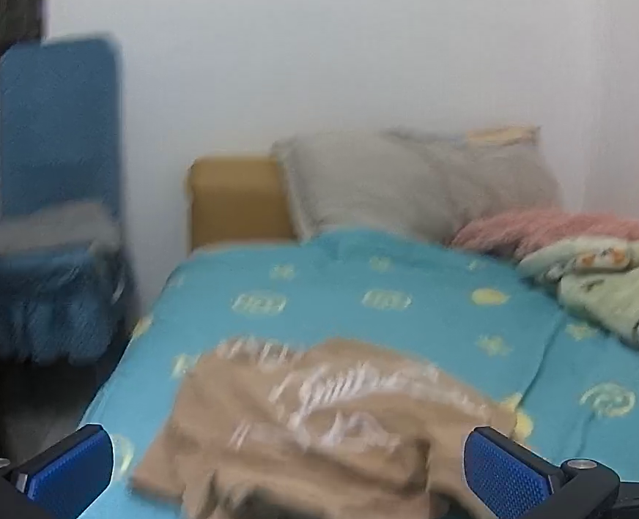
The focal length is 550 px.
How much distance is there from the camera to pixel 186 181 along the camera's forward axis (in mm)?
1287

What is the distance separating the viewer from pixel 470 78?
1.375 metres

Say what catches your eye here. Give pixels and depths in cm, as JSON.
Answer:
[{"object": "teal bedsheet", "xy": [579, 376], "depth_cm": 64.9}, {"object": "T-shirt", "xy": [322, 442], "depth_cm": 40.9}]

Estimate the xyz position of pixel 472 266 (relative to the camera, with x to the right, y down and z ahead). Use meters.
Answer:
(0.309, 0.012, 1.073)

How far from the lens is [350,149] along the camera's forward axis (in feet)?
4.040

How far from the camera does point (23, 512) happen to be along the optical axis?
70 mm

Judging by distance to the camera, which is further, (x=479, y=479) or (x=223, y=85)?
(x=223, y=85)

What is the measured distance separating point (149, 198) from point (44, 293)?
1.528 ft

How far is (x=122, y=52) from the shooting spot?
1296mm

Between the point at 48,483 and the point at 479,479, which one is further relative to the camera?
the point at 479,479

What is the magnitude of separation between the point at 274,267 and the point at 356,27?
71.5cm

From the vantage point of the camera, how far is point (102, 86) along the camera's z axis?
4.223ft

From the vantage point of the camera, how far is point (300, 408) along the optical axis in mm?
439

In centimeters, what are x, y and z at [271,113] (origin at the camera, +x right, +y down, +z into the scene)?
(-12.0, -37.4, 135.9)

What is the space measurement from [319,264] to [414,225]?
27.3 centimetres

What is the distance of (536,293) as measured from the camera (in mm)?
939

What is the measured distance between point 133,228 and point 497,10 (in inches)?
45.66

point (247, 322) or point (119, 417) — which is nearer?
point (119, 417)
